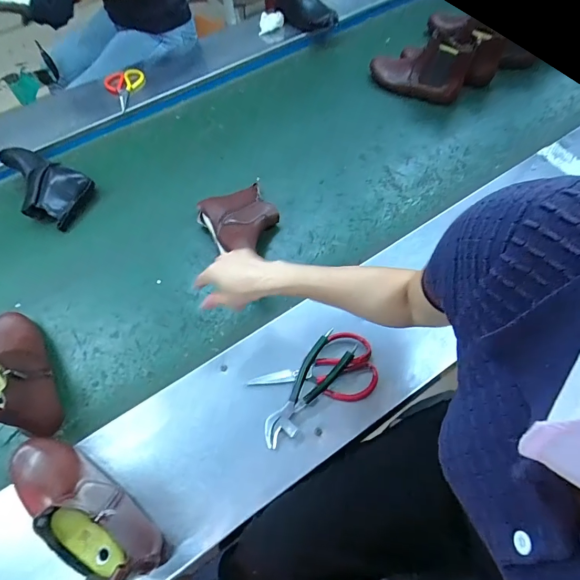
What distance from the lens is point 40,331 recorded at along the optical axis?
2.304 ft

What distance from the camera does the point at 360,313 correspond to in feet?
1.646

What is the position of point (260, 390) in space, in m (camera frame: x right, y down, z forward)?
(-0.046, 0.159, 0.586)

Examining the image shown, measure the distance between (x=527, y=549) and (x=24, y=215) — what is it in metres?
1.005

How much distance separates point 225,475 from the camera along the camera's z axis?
1.744 ft

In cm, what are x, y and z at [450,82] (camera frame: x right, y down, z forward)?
(37.8, -48.8, 87.5)

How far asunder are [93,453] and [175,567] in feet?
0.648

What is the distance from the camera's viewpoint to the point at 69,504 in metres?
0.411

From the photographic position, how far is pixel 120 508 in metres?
0.454

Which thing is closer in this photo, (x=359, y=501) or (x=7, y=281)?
(x=359, y=501)

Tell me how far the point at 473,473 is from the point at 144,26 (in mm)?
1565

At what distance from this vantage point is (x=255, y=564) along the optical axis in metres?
0.458

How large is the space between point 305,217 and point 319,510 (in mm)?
537

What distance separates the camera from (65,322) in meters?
0.716

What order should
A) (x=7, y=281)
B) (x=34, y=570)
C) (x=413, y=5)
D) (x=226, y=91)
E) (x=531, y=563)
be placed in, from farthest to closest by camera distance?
(x=413, y=5), (x=226, y=91), (x=7, y=281), (x=34, y=570), (x=531, y=563)

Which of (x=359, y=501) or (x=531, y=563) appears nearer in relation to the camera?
(x=531, y=563)

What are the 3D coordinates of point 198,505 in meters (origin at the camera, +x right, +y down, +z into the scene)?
(-0.126, 0.298, 0.514)

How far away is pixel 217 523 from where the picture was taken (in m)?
0.501

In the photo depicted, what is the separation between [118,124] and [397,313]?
0.954 m

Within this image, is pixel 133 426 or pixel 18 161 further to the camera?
pixel 18 161

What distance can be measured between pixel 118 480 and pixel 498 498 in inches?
19.75

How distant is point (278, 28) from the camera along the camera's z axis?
116.0 cm

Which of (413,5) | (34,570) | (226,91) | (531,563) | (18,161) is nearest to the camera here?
(531,563)
